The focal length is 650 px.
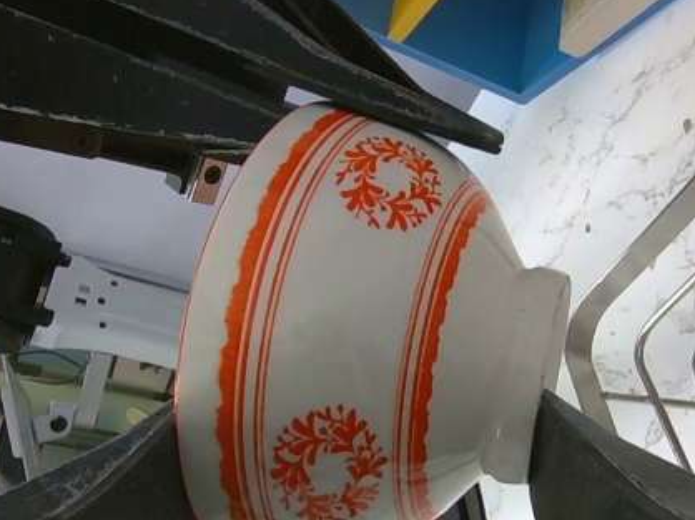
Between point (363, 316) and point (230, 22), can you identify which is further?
point (230, 22)

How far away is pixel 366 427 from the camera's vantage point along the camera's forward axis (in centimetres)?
11.5

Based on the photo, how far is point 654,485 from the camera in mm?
84

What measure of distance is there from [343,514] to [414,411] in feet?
0.08

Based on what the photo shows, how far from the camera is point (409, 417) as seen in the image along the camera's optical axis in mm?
116

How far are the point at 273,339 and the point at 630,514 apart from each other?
0.06m

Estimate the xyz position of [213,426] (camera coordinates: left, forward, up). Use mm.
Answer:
(24, 115, -30)

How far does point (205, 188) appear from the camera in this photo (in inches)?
8.19

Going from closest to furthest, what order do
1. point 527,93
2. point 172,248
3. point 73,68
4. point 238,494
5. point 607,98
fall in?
point 238,494 → point 73,68 → point 607,98 → point 527,93 → point 172,248

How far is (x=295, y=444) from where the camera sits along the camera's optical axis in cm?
11.4

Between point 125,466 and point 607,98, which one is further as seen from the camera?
point 607,98

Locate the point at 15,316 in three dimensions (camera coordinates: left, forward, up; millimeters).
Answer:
(232, 462, -40)

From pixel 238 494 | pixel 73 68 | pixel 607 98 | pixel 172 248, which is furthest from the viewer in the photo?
pixel 172 248

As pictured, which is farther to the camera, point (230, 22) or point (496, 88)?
point (496, 88)

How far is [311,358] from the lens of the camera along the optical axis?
11.2cm

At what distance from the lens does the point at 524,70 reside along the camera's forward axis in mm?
583

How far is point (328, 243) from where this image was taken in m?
0.12

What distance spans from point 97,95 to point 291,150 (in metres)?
0.05

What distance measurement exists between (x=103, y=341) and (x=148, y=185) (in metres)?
0.35

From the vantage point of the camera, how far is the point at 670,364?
1.149 ft

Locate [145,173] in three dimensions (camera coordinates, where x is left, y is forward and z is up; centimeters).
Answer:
(23.9, 79.2, 10.1)

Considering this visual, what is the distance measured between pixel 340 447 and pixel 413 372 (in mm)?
19

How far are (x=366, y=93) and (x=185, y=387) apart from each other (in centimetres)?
7.2
